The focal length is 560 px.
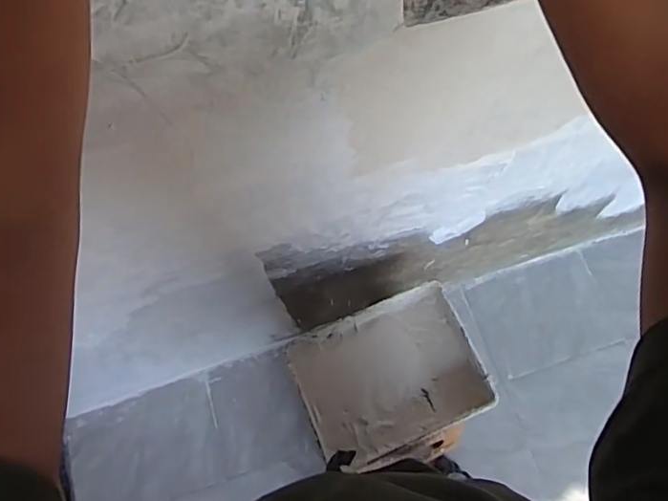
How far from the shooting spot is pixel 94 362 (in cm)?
121.5

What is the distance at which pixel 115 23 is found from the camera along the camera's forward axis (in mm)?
457

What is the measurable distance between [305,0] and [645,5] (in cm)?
30.5

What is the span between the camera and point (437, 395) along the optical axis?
111.1 centimetres

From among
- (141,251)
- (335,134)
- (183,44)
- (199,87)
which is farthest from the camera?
(141,251)

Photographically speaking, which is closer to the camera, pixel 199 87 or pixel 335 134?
pixel 199 87

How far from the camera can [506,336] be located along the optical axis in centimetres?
158.8

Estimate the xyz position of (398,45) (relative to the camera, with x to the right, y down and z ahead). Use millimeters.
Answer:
(68, -213, 576)

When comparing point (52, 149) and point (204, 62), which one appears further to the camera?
point (204, 62)

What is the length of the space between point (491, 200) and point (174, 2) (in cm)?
77.2

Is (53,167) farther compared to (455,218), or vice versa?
(455,218)

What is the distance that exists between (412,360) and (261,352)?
20.77 inches

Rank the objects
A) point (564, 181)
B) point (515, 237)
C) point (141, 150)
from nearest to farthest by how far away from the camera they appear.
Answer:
point (141, 150) → point (564, 181) → point (515, 237)

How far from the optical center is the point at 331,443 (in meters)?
1.06

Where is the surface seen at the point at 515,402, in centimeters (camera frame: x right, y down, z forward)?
(51.0, 42.5, 154.0)

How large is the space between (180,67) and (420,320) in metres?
0.78

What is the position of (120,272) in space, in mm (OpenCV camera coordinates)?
(-335, 36, 894)

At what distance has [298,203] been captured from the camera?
0.85 meters

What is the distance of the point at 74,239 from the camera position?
0.30 metres

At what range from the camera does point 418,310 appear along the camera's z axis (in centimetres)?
116.9

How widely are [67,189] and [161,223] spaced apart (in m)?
0.51

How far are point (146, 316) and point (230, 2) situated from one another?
75.0cm

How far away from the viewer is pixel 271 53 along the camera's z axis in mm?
538
